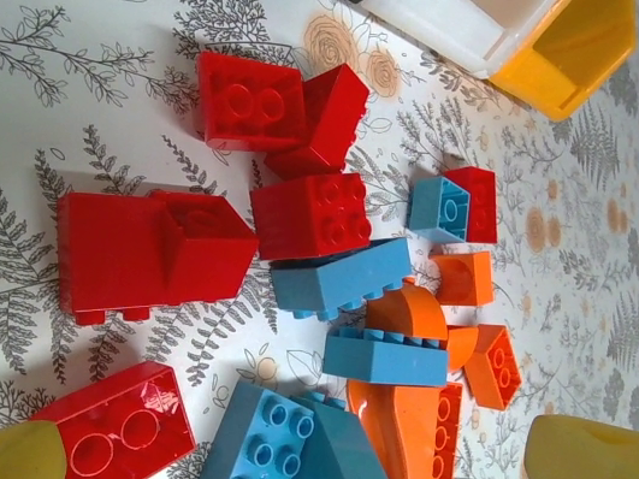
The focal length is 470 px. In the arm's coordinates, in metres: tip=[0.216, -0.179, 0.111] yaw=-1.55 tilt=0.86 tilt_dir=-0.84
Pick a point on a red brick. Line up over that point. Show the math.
Red brick: at (119, 442)
Spot straight below the gripper: (136, 387)
Error right in the image ≈ -0.004 m
Error up in the image ≈ -0.017 m
Image right, in the arm's axes = (cos(yaw), sin(yaw)) = (cos(-1.55), sin(-1.55)) = (0.021, -1.000)
Image up, in the arm's axes = (-sin(yaw), cos(yaw)) = (1.000, 0.021)
Move = error right × image right + error up × image up = -0.004 × (0.021, -1.000) + (-0.017) × (1.000, 0.021) = (-0.017, 0.004) m
New position = tip + move = (0.216, -0.179) + (-0.017, 0.004) = (0.199, -0.175) m
Distance to move = √((-0.017)² + 0.004²) = 0.017 m
Lined up before the move (within 0.02 m)? 0.017 < 0.02, so yes
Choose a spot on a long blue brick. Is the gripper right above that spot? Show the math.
Long blue brick: at (252, 478)
Spot straight below the gripper: (136, 387)
Error right in the image ≈ 0.048 m
Error up in the image ≈ -0.042 m
Image right, in the arm's axes = (cos(yaw), sin(yaw)) = (cos(-1.55), sin(-1.55)) = (0.021, -1.000)
Image up, in the arm's axes = (-sin(yaw), cos(yaw)) = (1.000, 0.021)
Move = error right × image right + error up × image up = 0.048 × (0.021, -1.000) + (-0.042) × (1.000, 0.021) = (-0.041, -0.049) m
New position = tip + move = (0.216, -0.179) + (-0.041, -0.049) = (0.175, -0.228) m
Distance to move = √((-0.041)² + (-0.049)²) = 0.064 m
Lined up (within 0.02 m)? 0.064 ≥ 0.02, so no
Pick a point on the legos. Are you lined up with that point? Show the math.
Legos: at (318, 291)
Spot straight below the gripper: (136, 387)
Error right in the image ≈ 0.074 m
Error up in the image ≈ 0.031 m
Image right, in the arm's axes = (cos(yaw), sin(yaw)) = (cos(-1.55), sin(-1.55)) = (0.021, -1.000)
Image up, in the arm's axes = (-sin(yaw), cos(yaw)) = (1.000, 0.021)
Move = error right × image right + error up × image up = 0.074 × (0.021, -1.000) + 0.031 × (1.000, 0.021) = (0.033, -0.073) m
New position = tip + move = (0.216, -0.179) + (0.033, -0.073) = (0.249, -0.252) m
Distance to move = √(0.033² + (-0.073)²) = 0.080 m
Lined up (within 0.02 m)? 0.080 ≥ 0.02, so no
